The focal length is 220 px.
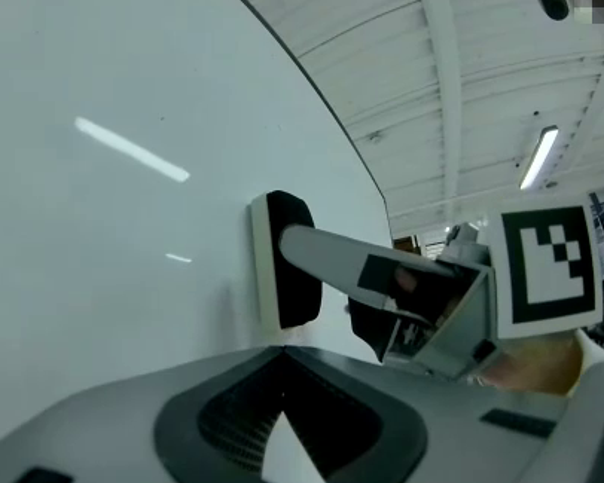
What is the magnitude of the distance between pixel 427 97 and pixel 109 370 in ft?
7.500

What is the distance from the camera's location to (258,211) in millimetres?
190

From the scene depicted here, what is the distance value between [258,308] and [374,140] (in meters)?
2.303

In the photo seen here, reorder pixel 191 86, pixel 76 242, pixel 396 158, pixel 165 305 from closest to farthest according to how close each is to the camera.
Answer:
pixel 76 242, pixel 165 305, pixel 191 86, pixel 396 158

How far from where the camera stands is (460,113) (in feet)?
5.467

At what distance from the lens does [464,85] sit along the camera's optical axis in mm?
1404

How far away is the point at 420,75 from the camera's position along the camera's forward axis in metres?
1.404

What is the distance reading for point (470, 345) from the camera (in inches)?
3.66

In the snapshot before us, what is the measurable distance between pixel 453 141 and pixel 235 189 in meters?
2.621

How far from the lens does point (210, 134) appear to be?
17.5 centimetres

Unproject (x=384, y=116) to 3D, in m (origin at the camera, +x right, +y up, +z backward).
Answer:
(0.750, 1.113, -1.815)

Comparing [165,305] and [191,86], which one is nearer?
[165,305]

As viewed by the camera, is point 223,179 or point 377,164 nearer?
point 223,179

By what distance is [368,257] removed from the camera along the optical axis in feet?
0.402

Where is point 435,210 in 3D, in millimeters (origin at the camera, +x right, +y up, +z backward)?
(2112, 492, -3300)

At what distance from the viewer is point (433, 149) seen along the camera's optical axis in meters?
2.134

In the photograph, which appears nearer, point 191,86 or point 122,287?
point 122,287

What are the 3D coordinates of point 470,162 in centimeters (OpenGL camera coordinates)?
(199.5, 91.9, -225.5)

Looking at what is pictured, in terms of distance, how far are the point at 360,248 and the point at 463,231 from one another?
86 millimetres

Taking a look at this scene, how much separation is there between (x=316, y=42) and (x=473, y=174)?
8.060ft

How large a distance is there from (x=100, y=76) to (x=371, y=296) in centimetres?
21.8

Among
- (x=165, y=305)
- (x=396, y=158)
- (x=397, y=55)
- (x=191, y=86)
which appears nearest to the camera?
(x=165, y=305)

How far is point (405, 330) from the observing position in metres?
0.161
